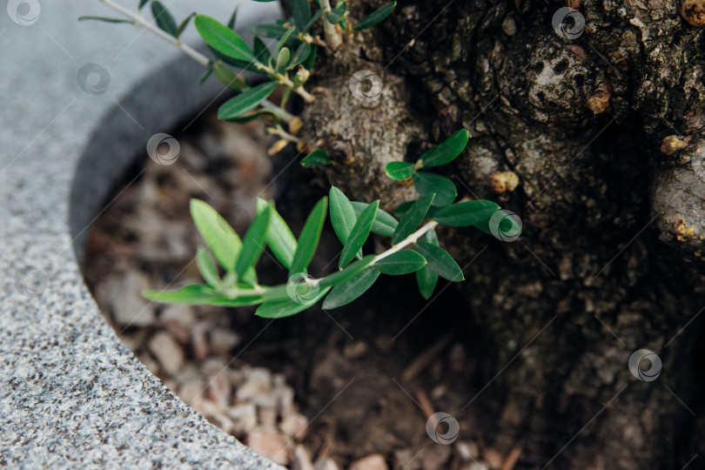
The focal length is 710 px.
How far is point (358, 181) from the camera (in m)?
0.454
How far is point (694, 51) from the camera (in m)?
0.391
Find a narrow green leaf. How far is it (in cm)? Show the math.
Pixel: (186, 295)
Edge pixels: (142, 294), (225, 297)
Apparent size = √((225 − 142)² + (297 − 294)²) = 83 px
Real size ≈ 3.6 cm
Depth = focal length × real size / apparent size = 710 × 3.6 / 83 = 30.8 cm
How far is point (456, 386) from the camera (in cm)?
54.1
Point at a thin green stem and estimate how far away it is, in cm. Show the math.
Pixel: (407, 240)
Edge pixels: (372, 263), (437, 222)
Apparent size = √((437 − 372)² + (263 − 222)²) = 77 px
Real size ≈ 4.1 cm
Depth = focal length × real size / apparent size = 710 × 4.1 / 77 = 37.8 cm
